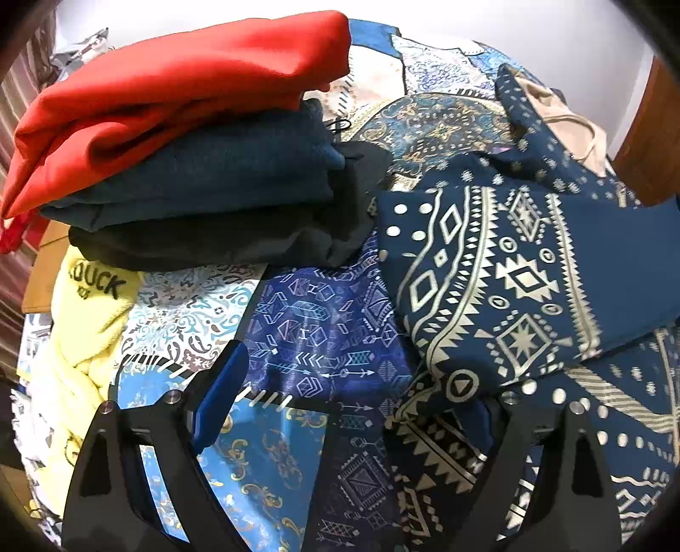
Prompt: So which is further, the bed near <281, 463> or the spot at pixel <539, 367>? Use a full sentence.
Response: From the camera's viewpoint, the farther of the bed near <281, 463> and the spot at pixel <539, 367> is the bed near <281, 463>.

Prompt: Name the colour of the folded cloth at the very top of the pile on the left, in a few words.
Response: bright red

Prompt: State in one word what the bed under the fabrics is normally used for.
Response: sleeping

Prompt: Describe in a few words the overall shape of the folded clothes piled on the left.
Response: a layered, rounded stack

